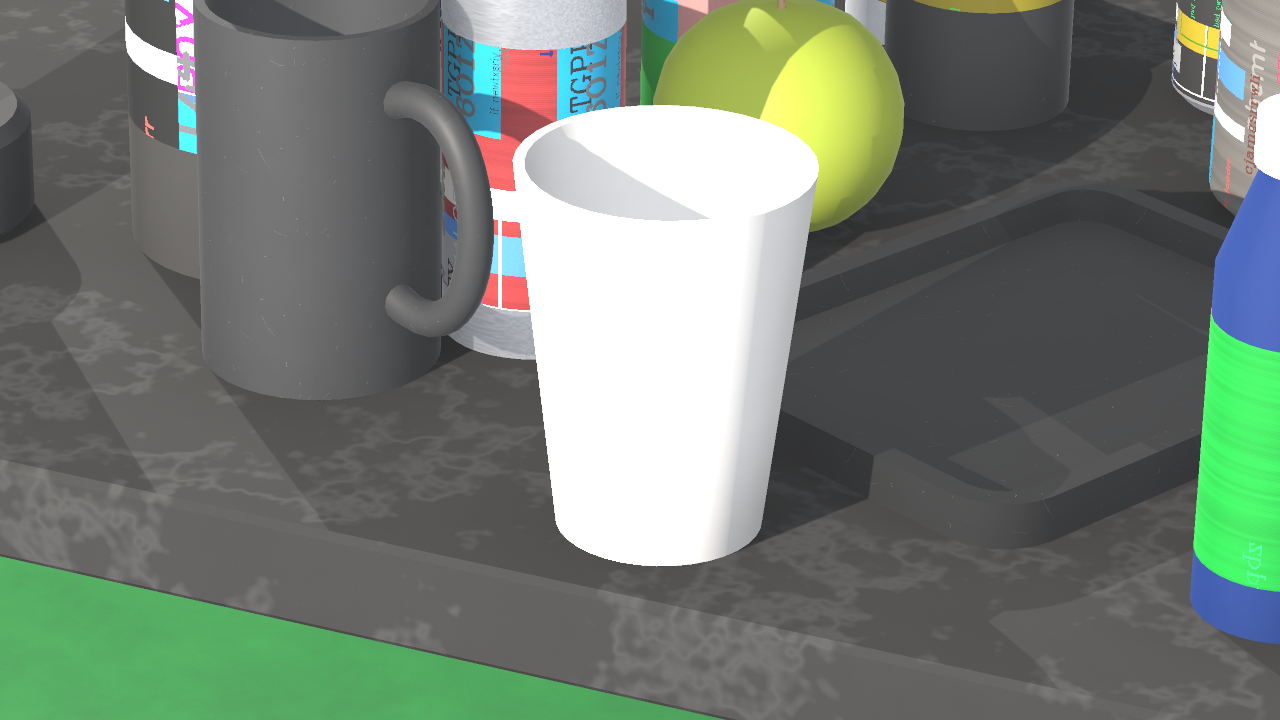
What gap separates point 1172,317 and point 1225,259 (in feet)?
0.64

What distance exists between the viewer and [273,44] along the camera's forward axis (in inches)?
50.02

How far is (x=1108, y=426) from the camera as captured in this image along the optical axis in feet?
4.27

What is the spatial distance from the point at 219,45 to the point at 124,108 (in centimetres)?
22.8

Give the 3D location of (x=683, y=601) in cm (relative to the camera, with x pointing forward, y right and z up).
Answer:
(121.2, 1.1, -6.2)

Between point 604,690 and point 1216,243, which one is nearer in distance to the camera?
point 604,690

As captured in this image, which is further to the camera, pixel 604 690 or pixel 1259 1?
pixel 1259 1

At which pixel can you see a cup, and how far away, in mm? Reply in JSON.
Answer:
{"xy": [662, 320], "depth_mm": 1190}

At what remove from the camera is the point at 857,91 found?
1.39 m

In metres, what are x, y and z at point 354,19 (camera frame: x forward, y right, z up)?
(1.334, -0.081, 0.096)

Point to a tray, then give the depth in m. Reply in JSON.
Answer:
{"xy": [1010, 364], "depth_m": 1.336}

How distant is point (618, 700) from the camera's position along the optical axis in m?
2.52

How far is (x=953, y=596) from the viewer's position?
1217mm

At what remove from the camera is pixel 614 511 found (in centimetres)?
122.3

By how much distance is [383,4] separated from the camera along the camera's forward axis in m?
1.33

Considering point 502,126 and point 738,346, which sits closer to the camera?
point 738,346

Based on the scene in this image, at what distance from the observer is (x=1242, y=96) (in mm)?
1411

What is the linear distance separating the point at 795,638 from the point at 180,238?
0.28 m

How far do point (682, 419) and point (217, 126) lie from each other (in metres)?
0.17
